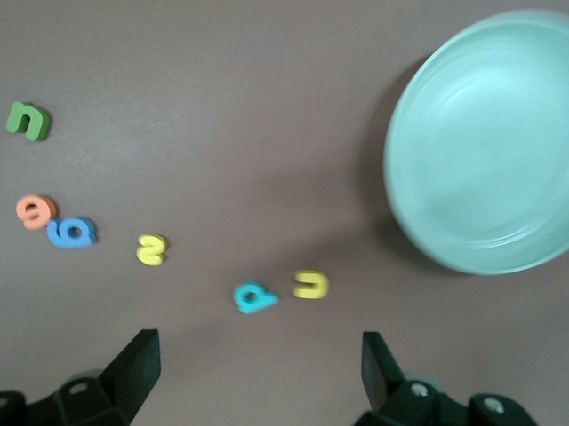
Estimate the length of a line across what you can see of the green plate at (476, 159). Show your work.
Actual span ≈ 19.4 cm
Edges: (476, 23), (476, 272)
Apparent span = 272 − 23 = 249 px
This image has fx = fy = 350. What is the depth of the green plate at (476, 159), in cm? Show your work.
Distance = focal length × actual span ÷ apparent span = 350 × 19.4 ÷ 249 = 27.3 cm
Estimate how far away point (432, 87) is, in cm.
26.8
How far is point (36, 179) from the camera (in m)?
0.274
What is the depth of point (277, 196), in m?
0.288
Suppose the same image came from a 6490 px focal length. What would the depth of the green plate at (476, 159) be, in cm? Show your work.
Distance = focal length × actual span ÷ apparent span = 6490 × 19.4 ÷ 249 = 505.6 cm
